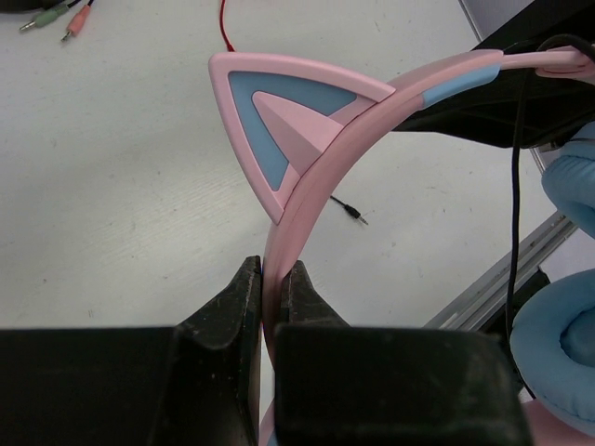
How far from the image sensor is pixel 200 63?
1.251 feet

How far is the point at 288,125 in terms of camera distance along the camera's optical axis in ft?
0.35

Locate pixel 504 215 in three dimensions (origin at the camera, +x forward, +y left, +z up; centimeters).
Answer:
(53.6, -31.7, 1.7)

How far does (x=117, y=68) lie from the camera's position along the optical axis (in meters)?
0.35

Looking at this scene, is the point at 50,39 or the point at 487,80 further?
the point at 50,39

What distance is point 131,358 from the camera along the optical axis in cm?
3.4

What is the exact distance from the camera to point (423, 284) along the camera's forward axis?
1.493 feet

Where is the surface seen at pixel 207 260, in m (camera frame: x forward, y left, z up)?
(0.353, 0.080, -0.033)

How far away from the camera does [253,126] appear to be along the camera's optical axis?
0.11m

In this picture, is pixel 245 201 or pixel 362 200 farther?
pixel 362 200

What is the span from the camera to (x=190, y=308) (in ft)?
1.11

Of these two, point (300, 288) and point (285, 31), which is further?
point (285, 31)

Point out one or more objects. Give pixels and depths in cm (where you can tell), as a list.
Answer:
- black cable [513,186]
- pink cat-ear headband [316,177]: 11.2 cm

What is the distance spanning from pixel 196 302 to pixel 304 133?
0.890 feet

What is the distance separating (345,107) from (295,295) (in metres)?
0.06

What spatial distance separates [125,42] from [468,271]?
487 millimetres

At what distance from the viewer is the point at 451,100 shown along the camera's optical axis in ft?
0.58

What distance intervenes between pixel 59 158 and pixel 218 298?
0.29m
